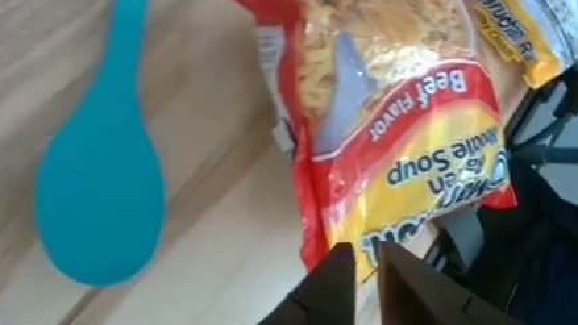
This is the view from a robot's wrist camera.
Depth estimate for the spot at pixel (144, 313), please.
6.4 in
need distance the spot at pixel (113, 125) to the spot at pixel (0, 12)
1.6 in
How far is the spot at pixel (113, 125) from where the picture was taken?
5.7 in
How far into the scene is the spot at pixel (200, 0), counting from the camera?
6.2 in
Could you estimate how far the spot at pixel (333, 78) is from the camera?
5.2 in
Less than 7 in between the lens and the spot at pixel (0, 12)? Write 1 for yes and 0 for no.
1
Checking: how far is the spot at pixel (327, 194) from my camera right now?
5.2 in
Estimate depth: the spot at pixel (141, 87).
5.9 in
